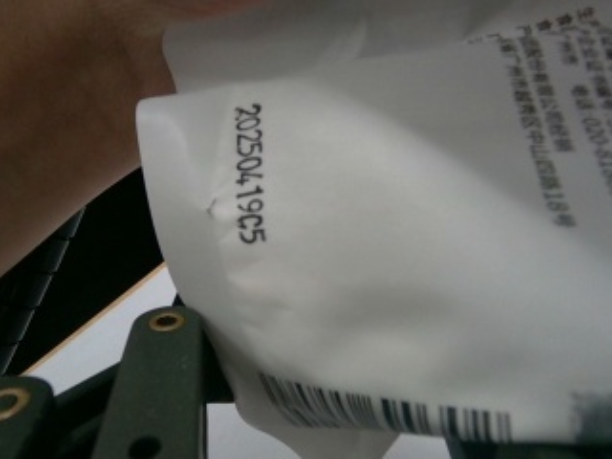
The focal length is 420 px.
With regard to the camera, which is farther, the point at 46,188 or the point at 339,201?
the point at 46,188

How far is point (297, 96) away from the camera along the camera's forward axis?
0.248ft

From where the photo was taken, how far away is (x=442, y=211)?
0.210ft

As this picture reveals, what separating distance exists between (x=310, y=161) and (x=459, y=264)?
0.029 m

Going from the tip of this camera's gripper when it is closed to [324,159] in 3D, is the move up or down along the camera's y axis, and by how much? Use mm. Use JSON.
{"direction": "up", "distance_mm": 18}

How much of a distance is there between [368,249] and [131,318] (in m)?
0.374

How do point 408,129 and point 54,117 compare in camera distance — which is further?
point 54,117

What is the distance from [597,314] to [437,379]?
0.073 feet

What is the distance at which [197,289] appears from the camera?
0.078m

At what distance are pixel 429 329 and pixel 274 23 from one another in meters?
0.068

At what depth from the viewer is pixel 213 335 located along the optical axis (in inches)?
3.14

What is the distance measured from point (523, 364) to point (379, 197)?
1.21 inches

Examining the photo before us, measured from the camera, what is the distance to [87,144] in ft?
0.398

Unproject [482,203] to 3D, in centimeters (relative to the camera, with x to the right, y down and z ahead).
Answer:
(2.6, -0.4, 6.3)

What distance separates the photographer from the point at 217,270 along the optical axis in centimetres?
7.5

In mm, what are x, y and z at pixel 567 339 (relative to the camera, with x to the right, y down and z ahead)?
(34, 14, 57)

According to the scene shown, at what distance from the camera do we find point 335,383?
70 mm

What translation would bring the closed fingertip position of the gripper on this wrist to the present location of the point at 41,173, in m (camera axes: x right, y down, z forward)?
(-0.078, -0.023, 0.005)

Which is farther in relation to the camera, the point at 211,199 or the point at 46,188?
the point at 46,188

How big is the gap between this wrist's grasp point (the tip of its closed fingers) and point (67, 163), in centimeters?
7.7

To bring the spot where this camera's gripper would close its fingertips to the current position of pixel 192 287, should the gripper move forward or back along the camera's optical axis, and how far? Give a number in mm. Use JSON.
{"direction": "back", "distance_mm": 34}

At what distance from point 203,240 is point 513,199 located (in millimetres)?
51

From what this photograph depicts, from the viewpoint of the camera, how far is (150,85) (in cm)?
11.7

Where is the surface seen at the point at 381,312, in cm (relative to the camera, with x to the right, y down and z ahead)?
(1.2, 1.3, 6.7)

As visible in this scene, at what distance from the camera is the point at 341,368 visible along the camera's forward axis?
69mm
